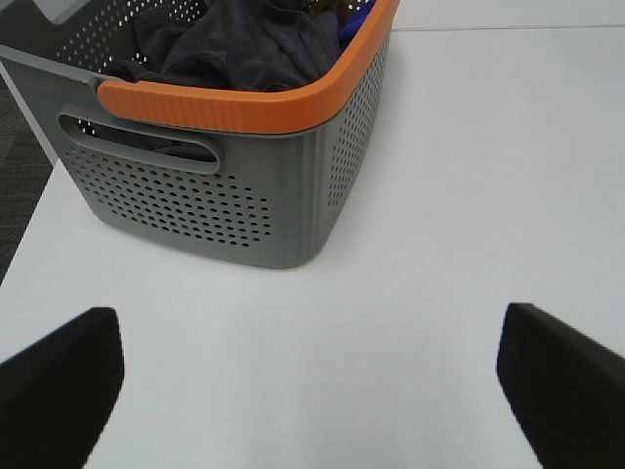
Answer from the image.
Give me the range from the camera to the surface at [239, 190].
=> 34.2 cm
camera distance: the surface at [257, 433] less than the surface at [452, 181]?
=> yes
If you stretched a string from the surface at [114, 292] straight to the surface at [294, 120], how long would it be?
=> 24.2 cm
The surface at [302, 298] nearer to the lens than the surface at [187, 26]?
=> yes
The surface at [114, 292] or the surface at [294, 120]: which one is farther away from the camera?
=> the surface at [114, 292]
Checking: how far is the surface at [239, 190] from the surface at [452, 181]?
=> 25.1 cm
